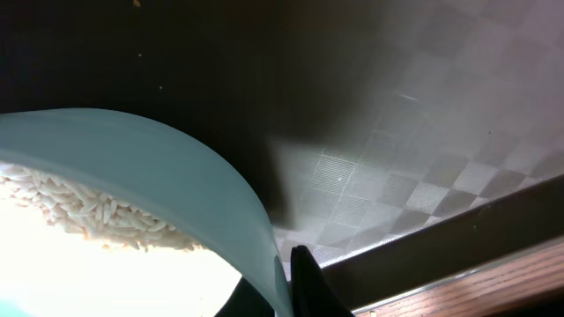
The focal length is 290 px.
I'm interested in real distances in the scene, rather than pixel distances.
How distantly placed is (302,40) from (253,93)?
19 millimetres

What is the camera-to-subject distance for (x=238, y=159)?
9.0cm

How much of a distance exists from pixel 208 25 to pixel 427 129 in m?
0.070

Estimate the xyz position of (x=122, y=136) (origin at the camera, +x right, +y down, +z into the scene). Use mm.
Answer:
(-38, -5, 66)

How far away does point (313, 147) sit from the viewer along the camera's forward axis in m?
0.089

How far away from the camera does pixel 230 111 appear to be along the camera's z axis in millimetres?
82

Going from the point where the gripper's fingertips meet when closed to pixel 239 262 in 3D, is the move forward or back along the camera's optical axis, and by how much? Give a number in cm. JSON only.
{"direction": "back", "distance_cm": 3.3}

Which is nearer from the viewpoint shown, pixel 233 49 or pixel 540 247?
pixel 233 49

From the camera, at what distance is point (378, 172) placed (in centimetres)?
9.5

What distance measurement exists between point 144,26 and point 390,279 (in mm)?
113

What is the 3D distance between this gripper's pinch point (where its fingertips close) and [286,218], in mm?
15

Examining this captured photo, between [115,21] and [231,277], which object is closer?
[115,21]

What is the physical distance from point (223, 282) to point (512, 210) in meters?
0.109

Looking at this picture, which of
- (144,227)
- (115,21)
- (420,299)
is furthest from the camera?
(420,299)

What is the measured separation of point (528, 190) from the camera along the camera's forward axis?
10.3 centimetres

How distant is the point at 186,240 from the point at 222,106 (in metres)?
0.047

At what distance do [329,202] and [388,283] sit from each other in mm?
39

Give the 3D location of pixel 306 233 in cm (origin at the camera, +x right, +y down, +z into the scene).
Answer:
(0.8, 2.8, 10.7)

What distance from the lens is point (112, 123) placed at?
69 mm

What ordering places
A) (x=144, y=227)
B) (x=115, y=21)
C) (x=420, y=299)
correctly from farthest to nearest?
(x=420, y=299)
(x=144, y=227)
(x=115, y=21)

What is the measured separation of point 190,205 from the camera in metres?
0.062

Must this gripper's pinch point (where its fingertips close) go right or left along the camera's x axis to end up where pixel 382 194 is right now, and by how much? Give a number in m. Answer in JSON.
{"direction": "right", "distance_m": 0.035}

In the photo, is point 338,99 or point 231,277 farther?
point 231,277

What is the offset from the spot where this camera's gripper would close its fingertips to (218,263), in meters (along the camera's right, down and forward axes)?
(-0.022, 0.003, 0.005)

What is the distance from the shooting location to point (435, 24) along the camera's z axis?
7.3 centimetres

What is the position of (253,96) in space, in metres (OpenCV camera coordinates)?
(-0.009, -0.017, 0.080)

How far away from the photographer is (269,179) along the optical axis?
3.70 inches
